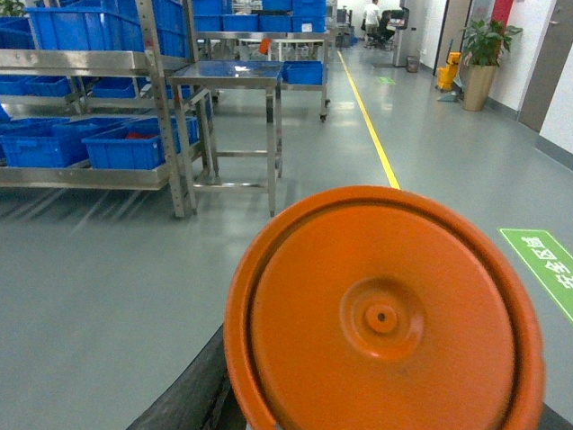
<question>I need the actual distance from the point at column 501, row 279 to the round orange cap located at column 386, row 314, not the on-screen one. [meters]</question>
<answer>0.02 metres</answer>
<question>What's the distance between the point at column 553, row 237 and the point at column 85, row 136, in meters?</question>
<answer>2.69 metres</answer>
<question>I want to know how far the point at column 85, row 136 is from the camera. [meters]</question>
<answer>2.07 metres</answer>
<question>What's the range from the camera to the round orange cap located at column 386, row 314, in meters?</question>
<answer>0.07 metres</answer>
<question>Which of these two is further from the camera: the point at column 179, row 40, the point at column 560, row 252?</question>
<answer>the point at column 179, row 40</answer>
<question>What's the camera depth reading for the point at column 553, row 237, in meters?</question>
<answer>1.98 metres</answer>
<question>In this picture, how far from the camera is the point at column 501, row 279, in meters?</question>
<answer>0.07 metres</answer>
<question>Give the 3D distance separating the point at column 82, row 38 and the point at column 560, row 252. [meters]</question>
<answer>2.49 metres</answer>
